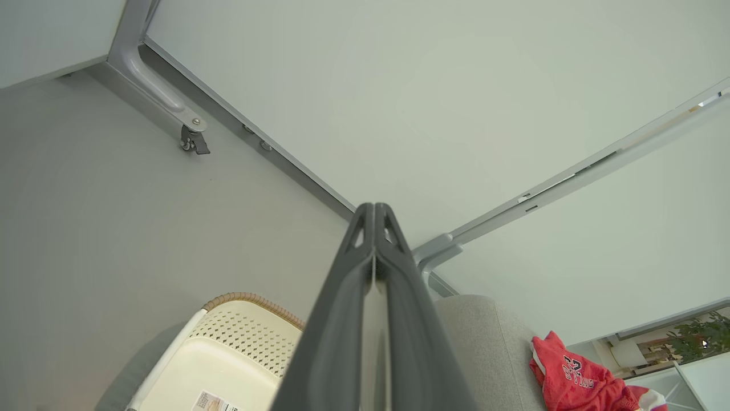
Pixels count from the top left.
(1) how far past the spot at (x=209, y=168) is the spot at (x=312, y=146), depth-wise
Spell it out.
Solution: Ten centimetres
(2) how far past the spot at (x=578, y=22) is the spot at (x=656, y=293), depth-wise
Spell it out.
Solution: Forty-nine centimetres
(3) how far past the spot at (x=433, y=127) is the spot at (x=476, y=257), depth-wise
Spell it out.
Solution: Twenty-eight centimetres
